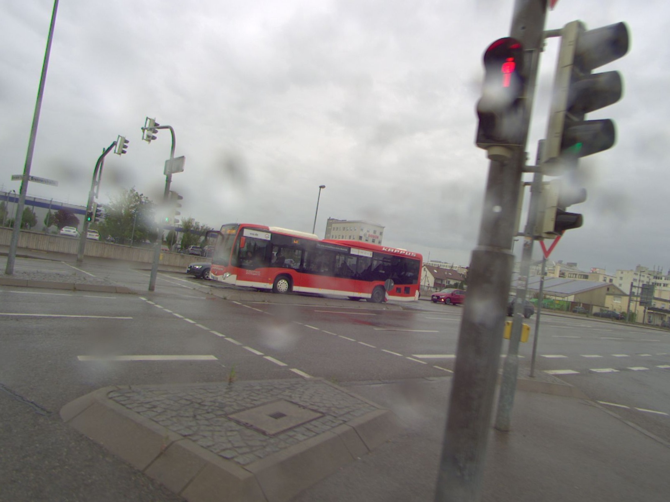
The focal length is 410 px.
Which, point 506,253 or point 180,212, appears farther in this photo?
point 180,212

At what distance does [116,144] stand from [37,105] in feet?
32.1

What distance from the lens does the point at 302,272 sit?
20123 millimetres

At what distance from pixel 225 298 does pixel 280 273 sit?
494 centimetres

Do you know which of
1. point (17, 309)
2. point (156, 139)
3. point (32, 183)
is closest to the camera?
point (17, 309)

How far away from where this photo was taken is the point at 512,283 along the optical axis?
2476 millimetres

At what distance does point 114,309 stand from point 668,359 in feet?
71.8

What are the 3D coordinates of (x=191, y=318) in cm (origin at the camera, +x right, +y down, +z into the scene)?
(-326, 149, 961)

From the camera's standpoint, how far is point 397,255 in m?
23.6

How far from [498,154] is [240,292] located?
14.8m

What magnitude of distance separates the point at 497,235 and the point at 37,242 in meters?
29.2

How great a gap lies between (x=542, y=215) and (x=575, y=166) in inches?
96.4

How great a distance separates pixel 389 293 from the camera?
20.9 metres

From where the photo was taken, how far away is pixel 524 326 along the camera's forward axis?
454 cm

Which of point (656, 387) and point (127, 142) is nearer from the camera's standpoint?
point (656, 387)

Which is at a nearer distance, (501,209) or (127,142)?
(501,209)

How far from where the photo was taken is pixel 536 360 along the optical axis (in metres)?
11.1

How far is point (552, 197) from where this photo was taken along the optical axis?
4420mm

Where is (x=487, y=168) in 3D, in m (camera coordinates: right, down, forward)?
(0.94, -0.48, 2.49)

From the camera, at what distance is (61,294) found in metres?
10.4

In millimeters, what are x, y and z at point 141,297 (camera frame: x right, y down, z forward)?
(-5474, 1275, 11999)

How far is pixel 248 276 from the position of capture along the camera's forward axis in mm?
18488

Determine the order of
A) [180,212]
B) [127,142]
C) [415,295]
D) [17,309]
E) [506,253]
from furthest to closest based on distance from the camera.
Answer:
[415,295] → [127,142] → [180,212] → [17,309] → [506,253]
